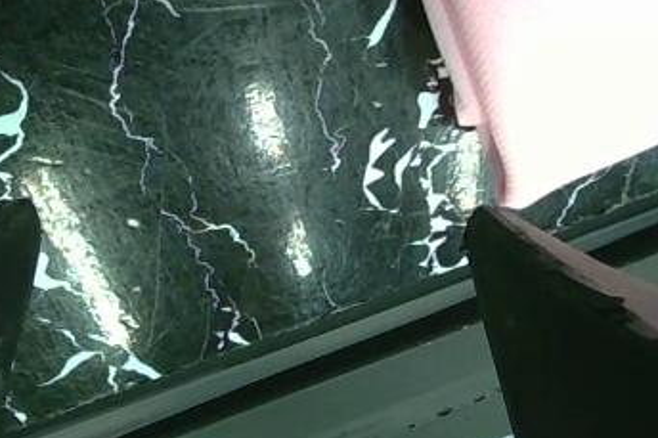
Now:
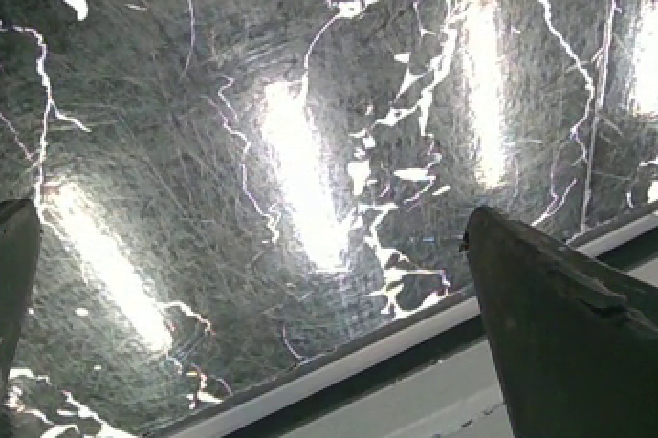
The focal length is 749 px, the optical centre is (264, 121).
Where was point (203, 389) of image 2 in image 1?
[235, 328]
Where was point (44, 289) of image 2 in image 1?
[99, 193]
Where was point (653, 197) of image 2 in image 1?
out of view
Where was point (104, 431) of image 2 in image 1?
[129, 362]
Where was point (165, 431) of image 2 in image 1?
[189, 372]
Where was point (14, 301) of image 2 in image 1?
on the gripper
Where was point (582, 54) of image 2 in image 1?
hidden
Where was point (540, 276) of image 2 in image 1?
on the gripper
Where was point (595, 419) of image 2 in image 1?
on the gripper
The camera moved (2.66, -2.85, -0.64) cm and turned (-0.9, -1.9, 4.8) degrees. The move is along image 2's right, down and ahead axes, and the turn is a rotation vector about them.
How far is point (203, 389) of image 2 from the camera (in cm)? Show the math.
In image 1: (235, 328)
Lens distortion: small
With the camera's turn undone = (235, 328) rotated by (0.9, 1.9, -4.8) degrees = (277, 316)
Parallax in x = 277 - 203 = 74 px
Pixels from centre = 277 - 264 = 13 px
Depth = (focal length · move right - pixels from centre · move ahead) / parallax = (749 · 2.66 - 13 · (-0.64)) / 74 = (1992.34 - (-8.32)) / 74 = 2000.66 / 74 = 27.0 cm
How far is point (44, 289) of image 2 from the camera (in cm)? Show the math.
In image 1: (99, 193)
Lens distortion: small
With the camera's turn undone = (99, 193) rotated by (0.9, 1.9, -4.8) degrees = (131, 193)
Parallax in y = 193 - 289 = -96 px
Pixels from centre = 193 - 121 = 72 px
Depth = (focal length · move down - pixels from centre · move ahead) / parallax = (749 · (-2.85) - 72 · (-0.64)) / (-96) = (-2134.65 - (-46.08)) / (-96) = -2088.57 / (-96) = 21.8 cm
